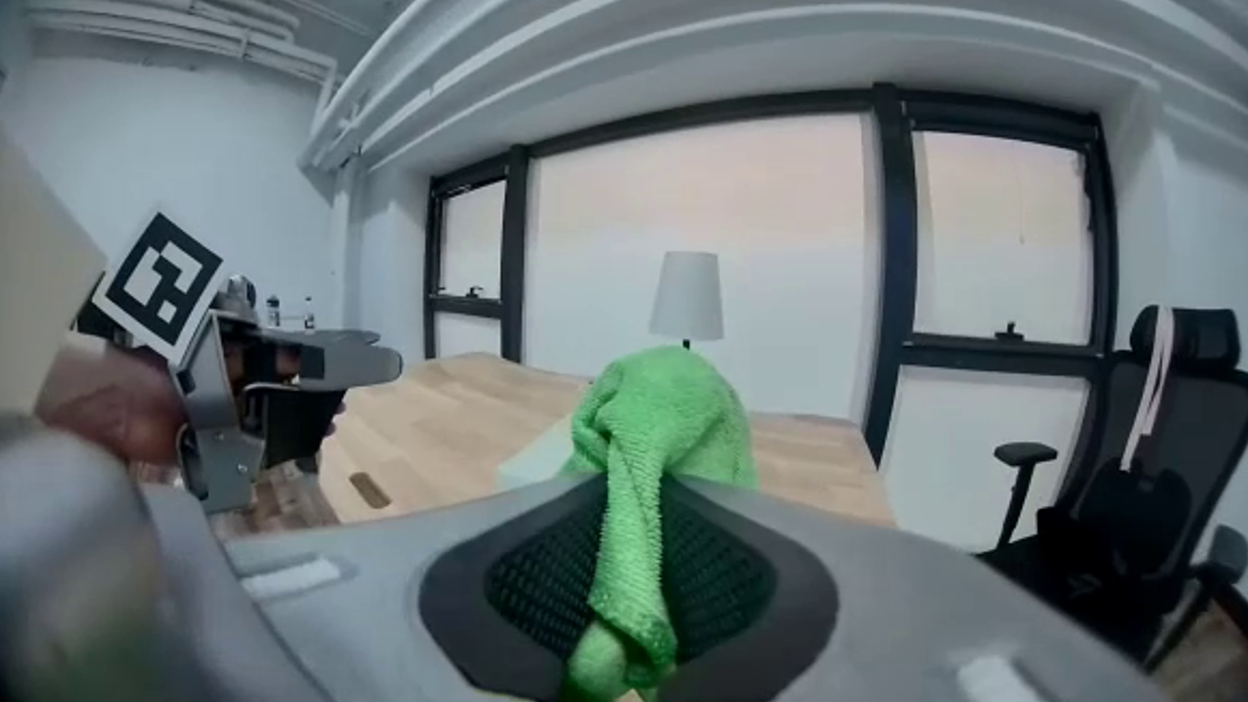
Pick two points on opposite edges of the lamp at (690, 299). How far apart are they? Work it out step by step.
Physical size ≈ 12.4 cm
Opposite edges: (656, 299), (720, 299)
Size in pixels = 720 - 656 = 64 px
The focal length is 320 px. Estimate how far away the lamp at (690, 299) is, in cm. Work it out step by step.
Depth = focal length * physical size / size in pixels = 320 * 12.4 / 64 = 62.0 cm
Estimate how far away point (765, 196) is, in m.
1.073
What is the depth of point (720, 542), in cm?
6.7
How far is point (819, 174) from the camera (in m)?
0.979
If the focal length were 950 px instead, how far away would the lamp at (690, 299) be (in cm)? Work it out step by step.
Depth = focal length * physical size / size in pixels = 950 * 12.4 / 64 = 184.1 cm
